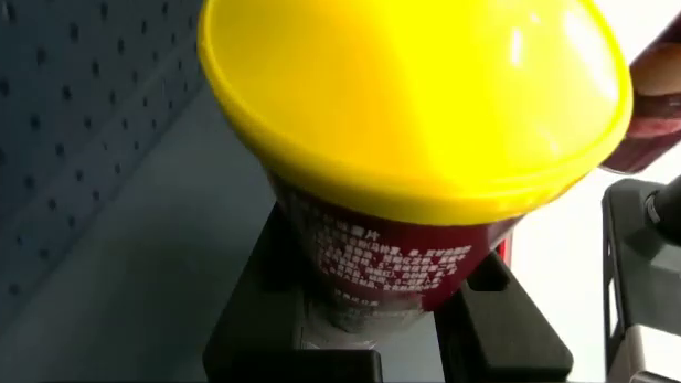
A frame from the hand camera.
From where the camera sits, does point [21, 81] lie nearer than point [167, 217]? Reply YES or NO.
YES
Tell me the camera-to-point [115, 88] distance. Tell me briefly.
About 0.257 m.
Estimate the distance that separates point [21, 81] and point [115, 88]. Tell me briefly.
roughly 0.066 m
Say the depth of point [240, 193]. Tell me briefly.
It's about 0.288 m away.
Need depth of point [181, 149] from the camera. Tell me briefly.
0.308 m or so.
